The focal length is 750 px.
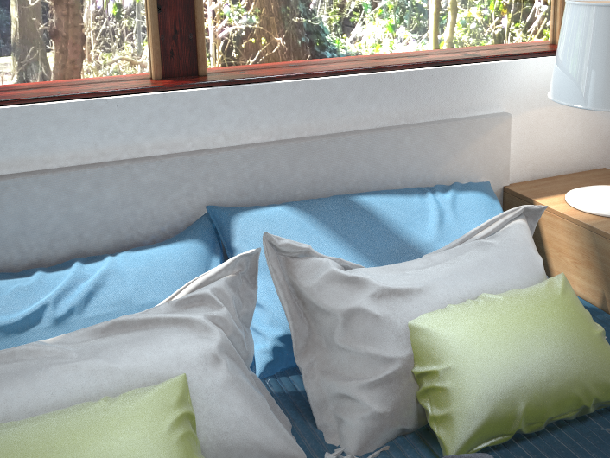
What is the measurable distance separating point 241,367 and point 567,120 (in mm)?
1431

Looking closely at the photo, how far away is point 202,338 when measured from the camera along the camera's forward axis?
5.03ft

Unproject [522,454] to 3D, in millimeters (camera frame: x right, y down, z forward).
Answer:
(417, 426, 1500)

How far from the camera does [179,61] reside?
6.60 feet

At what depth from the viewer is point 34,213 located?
6.04 ft

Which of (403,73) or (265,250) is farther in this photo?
(403,73)

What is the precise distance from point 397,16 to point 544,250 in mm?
821

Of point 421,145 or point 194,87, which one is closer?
point 194,87

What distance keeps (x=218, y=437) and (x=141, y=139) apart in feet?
2.63

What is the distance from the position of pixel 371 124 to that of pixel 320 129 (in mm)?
162

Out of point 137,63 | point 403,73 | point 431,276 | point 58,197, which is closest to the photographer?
point 431,276

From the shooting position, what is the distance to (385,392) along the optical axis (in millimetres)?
1546

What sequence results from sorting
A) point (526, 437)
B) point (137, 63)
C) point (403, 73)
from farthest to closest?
point (403, 73) > point (137, 63) > point (526, 437)

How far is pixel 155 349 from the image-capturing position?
1494 millimetres

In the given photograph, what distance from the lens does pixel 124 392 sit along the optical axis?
1.43 m

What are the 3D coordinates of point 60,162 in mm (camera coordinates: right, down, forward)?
(-591, -165, 1858)

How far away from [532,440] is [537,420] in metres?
0.05

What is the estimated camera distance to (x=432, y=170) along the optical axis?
7.31 ft

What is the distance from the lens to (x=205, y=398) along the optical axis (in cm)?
147

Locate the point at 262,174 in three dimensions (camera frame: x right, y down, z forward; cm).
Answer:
(-11, -15, 202)

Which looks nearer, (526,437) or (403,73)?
(526,437)

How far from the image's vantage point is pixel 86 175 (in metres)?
1.86

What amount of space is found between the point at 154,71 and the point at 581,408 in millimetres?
1303
